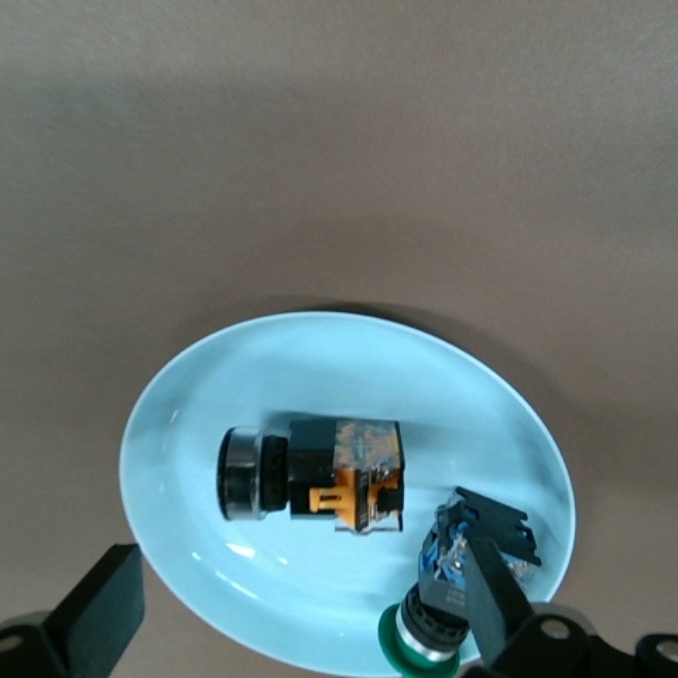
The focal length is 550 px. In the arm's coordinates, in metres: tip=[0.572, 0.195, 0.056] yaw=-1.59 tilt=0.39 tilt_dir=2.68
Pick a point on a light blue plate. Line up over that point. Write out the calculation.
Light blue plate: pixel (298, 589)
Where the gripper would land: (326, 488)
Offset right in the image: about -0.023 m
Offset up in the image: about -0.092 m
Image right, in the arm's axes = (cos(yaw), sin(yaw)) = (cos(-1.59), sin(-1.59)) = (-0.019, -1.000)
Image up, in the arm's axes = (-sin(yaw), cos(yaw)) = (1.000, -0.019)
Move = offset right * image right + offset up * image up = -0.023 * (-0.019, -1.000) + (-0.092) * (1.000, -0.019) = (-0.092, 0.025) m
Target = tip + move = (0.572, 0.195) + (-0.092, 0.025) = (0.480, 0.220) m
Length of the move = sqrt((-0.092)^2 + 0.025^2) = 0.095 m
Lined up before the move (within 0.02 m)? 0.095 >= 0.02, so no
